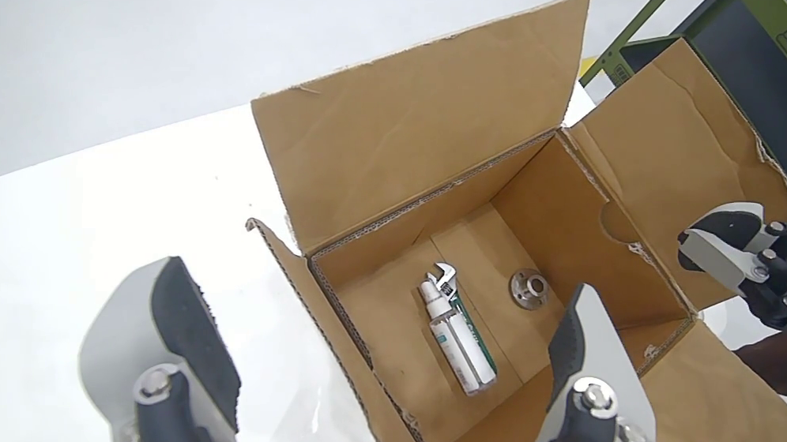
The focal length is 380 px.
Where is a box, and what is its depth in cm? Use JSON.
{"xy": [418, 157], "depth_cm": 30.1}
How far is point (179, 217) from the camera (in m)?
0.435
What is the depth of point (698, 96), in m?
0.321
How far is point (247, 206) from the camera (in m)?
0.459
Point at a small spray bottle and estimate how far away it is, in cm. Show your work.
Position in the image: (449, 327)
Opposite edges: (423, 281), (483, 388)
Span in pixels = √((483 - 423)² + (388 - 281)²) = 123 px
Physical span ≈ 13.9 cm
Distance from the camera = focal length · physical span / span in pixels = 380 · 13.9 / 123 = 42.9 cm
